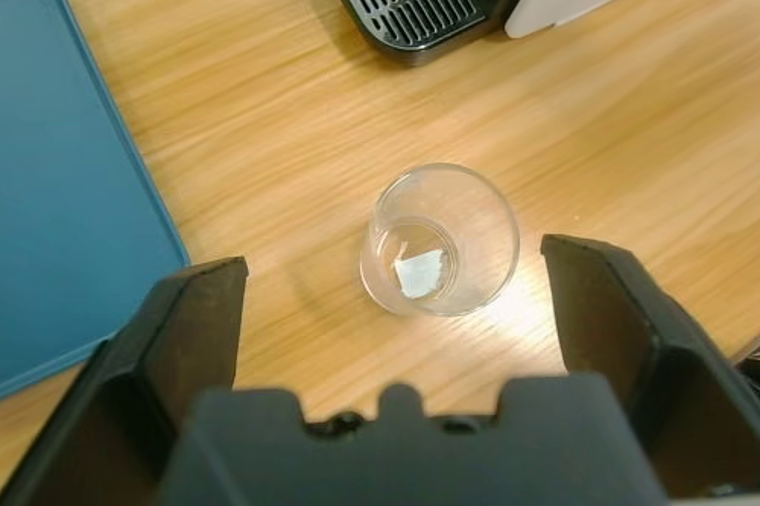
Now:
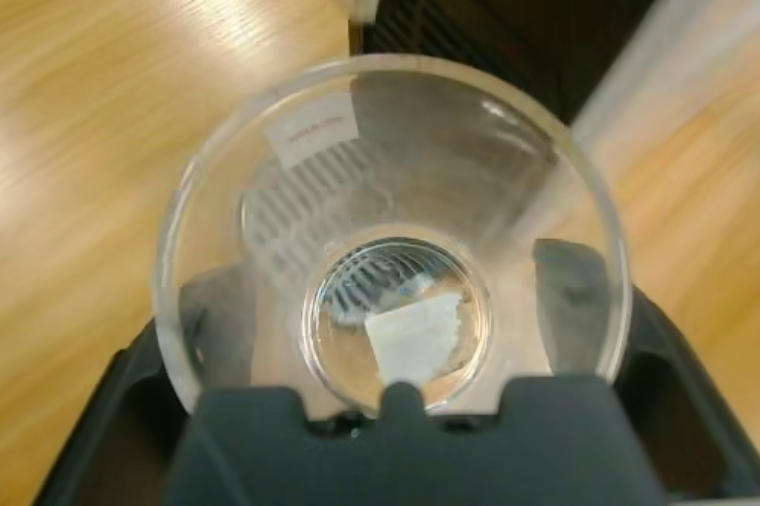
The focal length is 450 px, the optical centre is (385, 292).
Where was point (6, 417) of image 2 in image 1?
[149, 73]
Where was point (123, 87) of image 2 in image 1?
out of view
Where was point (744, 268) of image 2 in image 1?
[666, 88]
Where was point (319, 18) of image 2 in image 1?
out of view
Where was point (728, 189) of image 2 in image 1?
[671, 33]
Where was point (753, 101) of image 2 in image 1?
out of view
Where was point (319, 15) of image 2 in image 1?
out of view
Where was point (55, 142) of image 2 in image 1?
out of view
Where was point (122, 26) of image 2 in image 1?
out of view
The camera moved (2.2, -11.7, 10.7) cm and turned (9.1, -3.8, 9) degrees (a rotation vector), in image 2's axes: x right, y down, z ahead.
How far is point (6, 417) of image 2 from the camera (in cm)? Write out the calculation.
In image 1: (149, 73)
Lens distortion: small
Without the rotation = (149, 73) rotated by (-9.1, 3.8, -9) degrees = (174, 194)
Disparity in y = 194 − 417 = -223 px
Pixels from centre = 194 − 292 = -98 px
Depth = (focal length × move down − pixels from centre × move ahead) ÷ disparity = (450 × (-11.7) − (-98) × 10.7) ÷ (-223) = (-5265 − (-1048.6)) ÷ (-223) = -4216.4 ÷ (-223) = 18.9 cm
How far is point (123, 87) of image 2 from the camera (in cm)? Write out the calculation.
In image 1: out of view, so can't triangulate
Estimated depth ≈ 23.4 cm
